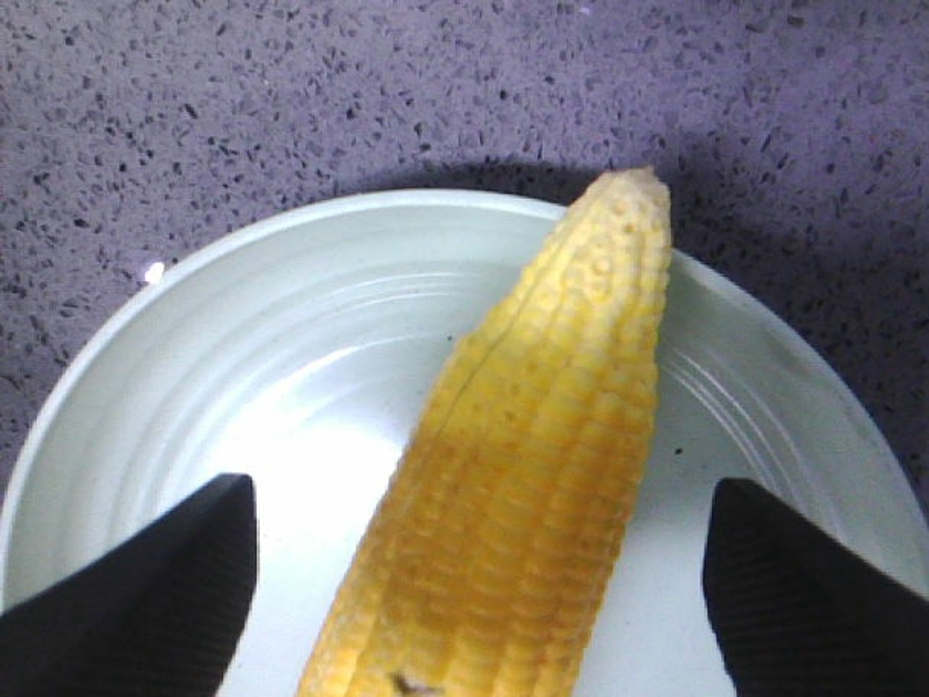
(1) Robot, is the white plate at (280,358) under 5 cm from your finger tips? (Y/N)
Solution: N
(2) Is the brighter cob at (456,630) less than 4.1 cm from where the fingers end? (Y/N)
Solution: Y
